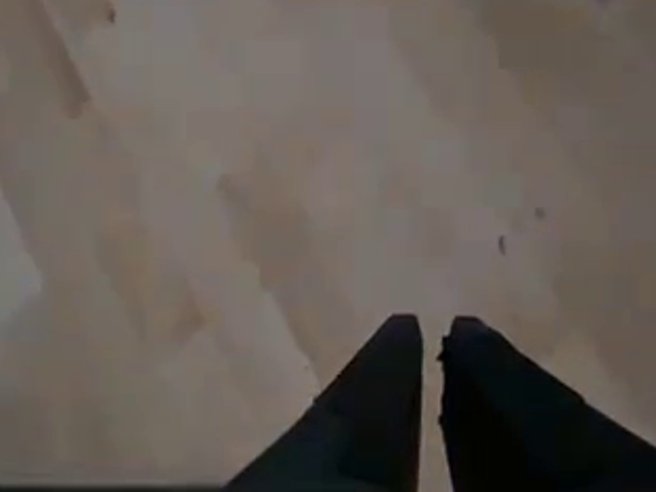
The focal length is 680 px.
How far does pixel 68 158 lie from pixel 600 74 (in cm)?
31.6

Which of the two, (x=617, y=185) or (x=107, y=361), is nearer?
(x=617, y=185)

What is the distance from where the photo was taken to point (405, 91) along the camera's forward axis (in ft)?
1.177

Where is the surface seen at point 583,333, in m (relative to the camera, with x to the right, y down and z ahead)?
(0.123, 0.042, 0.321)

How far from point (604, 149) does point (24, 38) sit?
1.211ft

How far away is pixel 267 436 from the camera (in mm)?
370

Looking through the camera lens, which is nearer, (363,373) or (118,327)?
(363,373)

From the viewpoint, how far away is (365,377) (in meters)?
0.078

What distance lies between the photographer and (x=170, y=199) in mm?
402

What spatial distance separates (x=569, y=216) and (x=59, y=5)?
345 mm

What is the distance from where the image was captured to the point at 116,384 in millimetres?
403

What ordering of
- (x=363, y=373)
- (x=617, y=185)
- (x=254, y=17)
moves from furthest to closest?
(x=254, y=17), (x=617, y=185), (x=363, y=373)

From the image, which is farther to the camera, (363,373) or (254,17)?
(254,17)

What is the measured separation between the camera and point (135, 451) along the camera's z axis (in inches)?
15.56

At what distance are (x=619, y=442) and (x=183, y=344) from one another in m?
0.348

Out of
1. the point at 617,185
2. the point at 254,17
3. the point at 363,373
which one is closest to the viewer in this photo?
the point at 363,373

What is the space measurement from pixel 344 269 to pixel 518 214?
95 mm

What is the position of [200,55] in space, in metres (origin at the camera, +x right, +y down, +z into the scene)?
(-0.076, -0.114, 0.403)

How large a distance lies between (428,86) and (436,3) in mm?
46

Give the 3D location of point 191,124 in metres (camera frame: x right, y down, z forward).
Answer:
(-0.080, -0.072, 0.401)

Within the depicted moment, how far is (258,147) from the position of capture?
385 mm

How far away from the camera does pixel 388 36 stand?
36.4cm

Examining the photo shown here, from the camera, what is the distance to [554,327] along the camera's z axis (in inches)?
12.81
